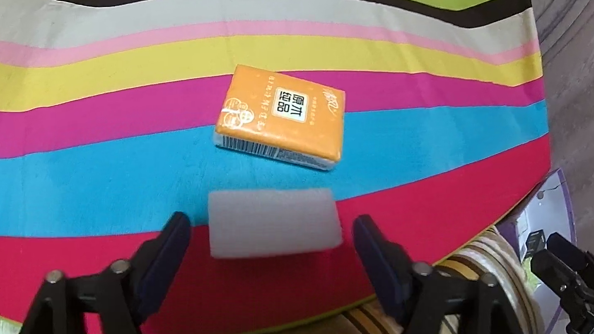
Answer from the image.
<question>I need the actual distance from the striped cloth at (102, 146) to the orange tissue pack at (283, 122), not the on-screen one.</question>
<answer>They're about 122 mm apart.</answer>
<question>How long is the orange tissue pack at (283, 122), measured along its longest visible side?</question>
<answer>That's around 71 mm.</answer>
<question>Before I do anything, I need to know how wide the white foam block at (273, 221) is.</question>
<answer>Best guess: 28 mm.</answer>
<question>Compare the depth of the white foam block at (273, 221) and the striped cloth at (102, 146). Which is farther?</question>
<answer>The striped cloth is further.</answer>
